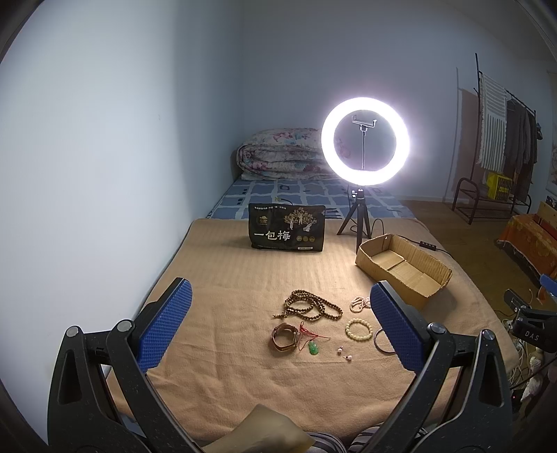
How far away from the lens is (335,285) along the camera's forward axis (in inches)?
20.79

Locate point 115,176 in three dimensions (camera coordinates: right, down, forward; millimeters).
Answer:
(-369, -99, 373)

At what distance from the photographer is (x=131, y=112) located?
1.272 ft

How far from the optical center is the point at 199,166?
0.855 m

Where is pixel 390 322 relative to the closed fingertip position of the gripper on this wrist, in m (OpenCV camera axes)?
(0.052, 0.013, -0.048)

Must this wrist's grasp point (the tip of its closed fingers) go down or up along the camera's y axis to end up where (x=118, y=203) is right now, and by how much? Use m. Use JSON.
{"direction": "up", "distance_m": 0.072}

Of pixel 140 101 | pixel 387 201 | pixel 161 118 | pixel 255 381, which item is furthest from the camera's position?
pixel 387 201

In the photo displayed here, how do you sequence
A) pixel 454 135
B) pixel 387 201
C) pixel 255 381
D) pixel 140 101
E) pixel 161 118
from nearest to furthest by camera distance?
pixel 255 381 → pixel 140 101 → pixel 161 118 → pixel 387 201 → pixel 454 135

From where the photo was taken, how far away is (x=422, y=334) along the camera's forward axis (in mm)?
61

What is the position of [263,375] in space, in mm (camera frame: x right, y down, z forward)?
(-30, 284, 317)

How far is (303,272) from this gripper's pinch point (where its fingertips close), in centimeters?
46.8

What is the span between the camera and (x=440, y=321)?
370 mm

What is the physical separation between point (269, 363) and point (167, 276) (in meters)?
0.382

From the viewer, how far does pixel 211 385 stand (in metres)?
0.289

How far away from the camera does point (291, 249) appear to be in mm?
676

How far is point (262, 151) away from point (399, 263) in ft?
3.422

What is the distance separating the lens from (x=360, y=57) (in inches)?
52.85

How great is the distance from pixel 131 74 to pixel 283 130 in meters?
1.129

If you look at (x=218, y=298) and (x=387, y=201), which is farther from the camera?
(x=387, y=201)

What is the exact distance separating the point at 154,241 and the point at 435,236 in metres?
1.752

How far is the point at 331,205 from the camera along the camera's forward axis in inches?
40.49

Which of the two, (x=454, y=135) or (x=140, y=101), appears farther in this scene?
(x=454, y=135)

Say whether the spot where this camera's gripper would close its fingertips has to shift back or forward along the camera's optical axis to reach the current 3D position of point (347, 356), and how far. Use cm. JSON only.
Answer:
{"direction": "forward", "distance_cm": 21.0}

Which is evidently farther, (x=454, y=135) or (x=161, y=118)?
(x=454, y=135)

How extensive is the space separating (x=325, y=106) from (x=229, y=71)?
0.844 m

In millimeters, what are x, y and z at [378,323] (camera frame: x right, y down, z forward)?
(222, 231, 405)

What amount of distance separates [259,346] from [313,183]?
1.100 m
